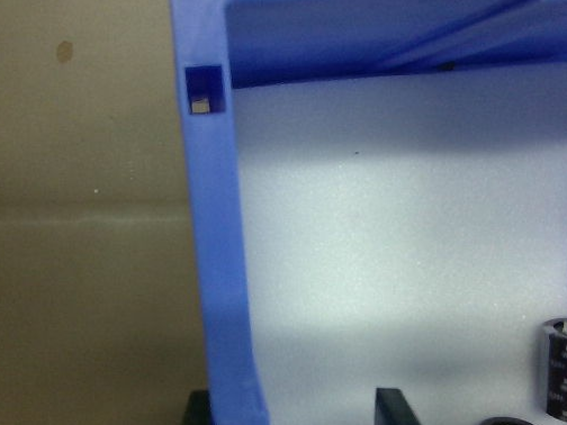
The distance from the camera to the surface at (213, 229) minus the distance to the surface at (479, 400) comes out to -14.5 centimeters.
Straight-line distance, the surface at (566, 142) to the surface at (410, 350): 12.5 centimeters.
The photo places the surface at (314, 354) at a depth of 25.3 centimeters.
